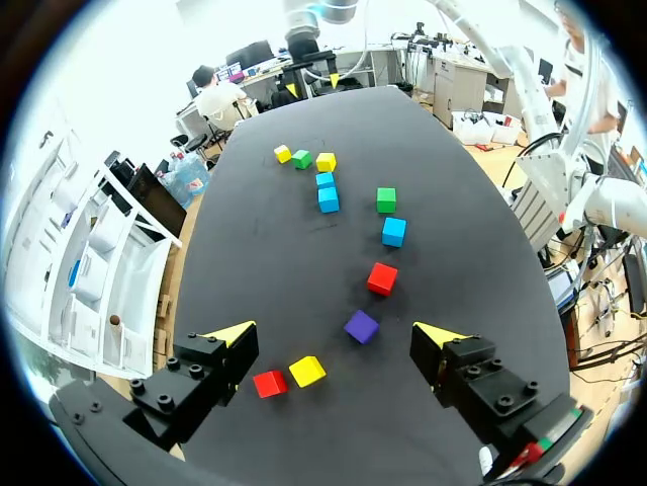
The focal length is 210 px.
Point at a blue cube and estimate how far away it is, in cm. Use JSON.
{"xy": [394, 228], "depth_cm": 29.7}
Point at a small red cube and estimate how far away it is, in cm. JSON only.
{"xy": [382, 275], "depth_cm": 26.4}
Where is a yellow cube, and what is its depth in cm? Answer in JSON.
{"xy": [306, 370], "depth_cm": 21.9}
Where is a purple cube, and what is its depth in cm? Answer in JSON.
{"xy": [362, 328], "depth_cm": 23.4}
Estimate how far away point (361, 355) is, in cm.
24.3
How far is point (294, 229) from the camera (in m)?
0.37
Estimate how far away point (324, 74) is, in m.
2.15
